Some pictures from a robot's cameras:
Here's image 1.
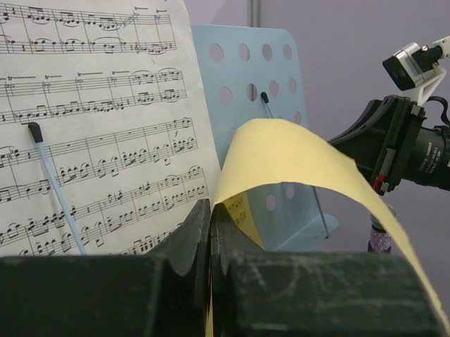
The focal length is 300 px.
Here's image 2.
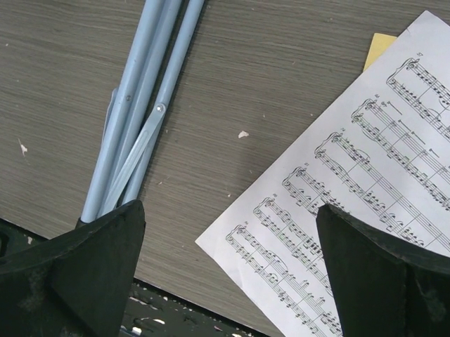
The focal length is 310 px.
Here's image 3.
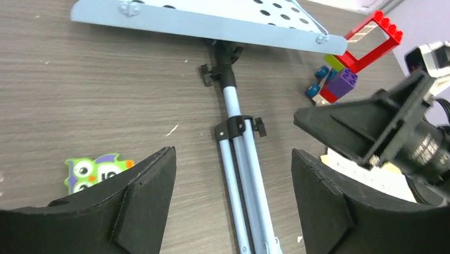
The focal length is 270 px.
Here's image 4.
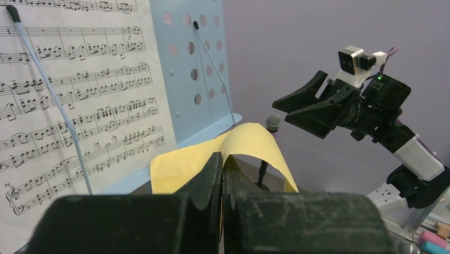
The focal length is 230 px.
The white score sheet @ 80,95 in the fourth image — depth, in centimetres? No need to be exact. The camera sees the white score sheet @ 80,95 in the fourth image at a depth of 24 cm.
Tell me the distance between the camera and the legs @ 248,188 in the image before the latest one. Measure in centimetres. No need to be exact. The z-distance from the camera to the legs @ 248,188 in the image before the latest one is 35 cm.
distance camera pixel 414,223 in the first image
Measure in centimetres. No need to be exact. Relative to the camera, pixel 414,223 in the first image sits at a depth of 80 cm.
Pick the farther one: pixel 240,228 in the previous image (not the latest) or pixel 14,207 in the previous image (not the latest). Comparing pixel 14,207 in the previous image (not the latest) and pixel 240,228 in the previous image (not the latest), the more distant object is pixel 240,228 in the previous image (not the latest).
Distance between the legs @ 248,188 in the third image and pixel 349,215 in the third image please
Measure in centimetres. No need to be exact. The straight-line distance between the legs @ 248,188 in the third image and pixel 349,215 in the third image is 29 cm.
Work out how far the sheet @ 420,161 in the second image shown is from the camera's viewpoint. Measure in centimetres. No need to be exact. The camera's distance to the sheet @ 420,161 in the second image shown comes out to 26 cm.
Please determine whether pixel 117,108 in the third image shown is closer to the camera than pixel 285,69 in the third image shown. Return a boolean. true
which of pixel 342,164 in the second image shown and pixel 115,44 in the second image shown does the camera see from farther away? In terms of distance to the camera, between pixel 342,164 in the second image shown and pixel 115,44 in the second image shown the larger belongs to pixel 115,44 in the second image shown.
